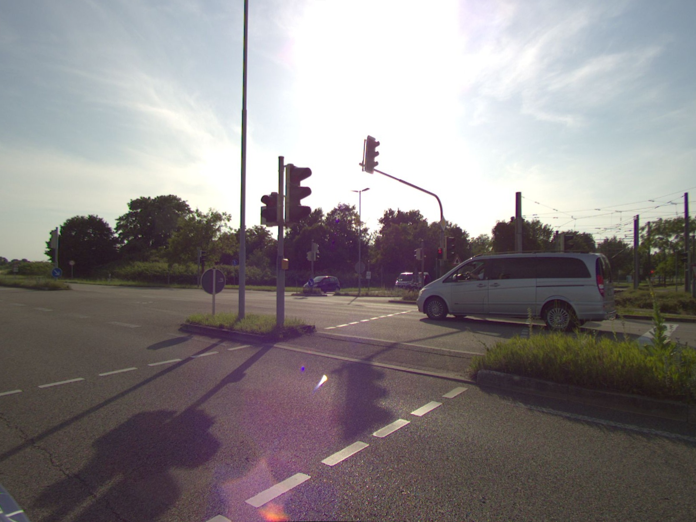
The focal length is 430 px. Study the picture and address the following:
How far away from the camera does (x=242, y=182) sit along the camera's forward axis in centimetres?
936

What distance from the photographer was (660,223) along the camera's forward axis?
5336 cm

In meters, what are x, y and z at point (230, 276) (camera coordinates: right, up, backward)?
(-16.24, -2.12, -58.90)

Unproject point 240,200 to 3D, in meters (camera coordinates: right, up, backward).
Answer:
(-2.33, 1.28, -9.31)

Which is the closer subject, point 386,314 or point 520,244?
point 386,314

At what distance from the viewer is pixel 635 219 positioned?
177 feet

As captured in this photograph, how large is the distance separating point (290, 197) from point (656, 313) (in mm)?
5864

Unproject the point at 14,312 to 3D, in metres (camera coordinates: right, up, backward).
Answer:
(-10.85, -1.61, -13.53)

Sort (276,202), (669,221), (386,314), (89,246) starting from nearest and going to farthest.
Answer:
1. (276,202)
2. (386,314)
3. (669,221)
4. (89,246)

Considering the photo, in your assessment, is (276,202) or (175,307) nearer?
(276,202)

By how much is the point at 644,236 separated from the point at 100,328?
61.7 metres

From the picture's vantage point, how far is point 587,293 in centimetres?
1035

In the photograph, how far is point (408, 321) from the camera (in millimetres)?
12262

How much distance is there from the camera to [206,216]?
50.6m

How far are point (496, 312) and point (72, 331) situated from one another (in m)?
10.3

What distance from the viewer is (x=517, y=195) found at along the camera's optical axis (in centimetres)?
4185

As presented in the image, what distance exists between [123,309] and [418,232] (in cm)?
6180

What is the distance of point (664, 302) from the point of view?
4983 mm

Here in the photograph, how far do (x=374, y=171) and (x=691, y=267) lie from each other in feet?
53.3

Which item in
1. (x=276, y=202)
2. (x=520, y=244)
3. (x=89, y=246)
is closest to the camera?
(x=276, y=202)

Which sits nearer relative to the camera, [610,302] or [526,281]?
[610,302]

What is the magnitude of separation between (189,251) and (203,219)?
12.9ft

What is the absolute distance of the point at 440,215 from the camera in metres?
22.1
